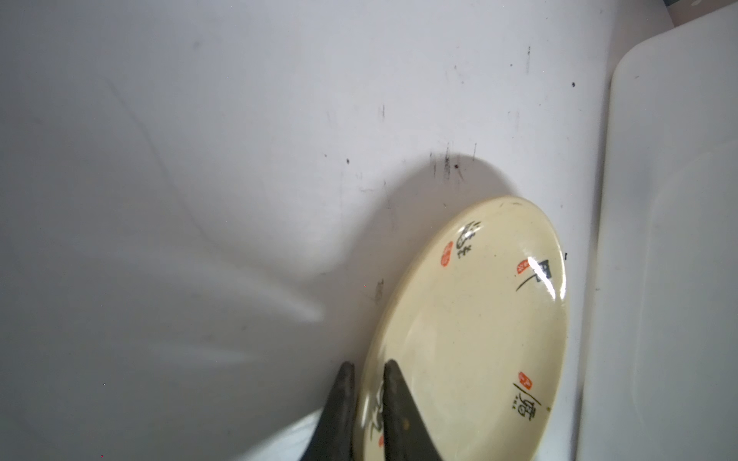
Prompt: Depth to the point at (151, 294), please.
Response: 6.4 centimetres

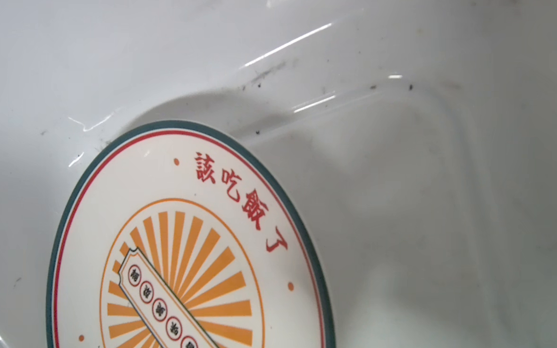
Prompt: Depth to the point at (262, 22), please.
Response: 12.8 centimetres

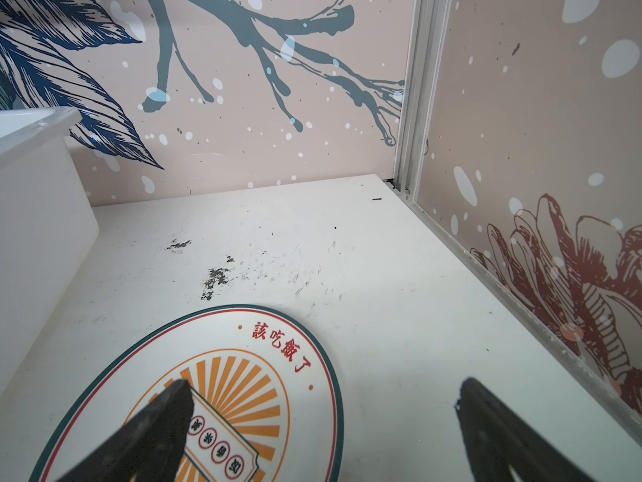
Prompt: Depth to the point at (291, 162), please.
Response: 48.6 centimetres

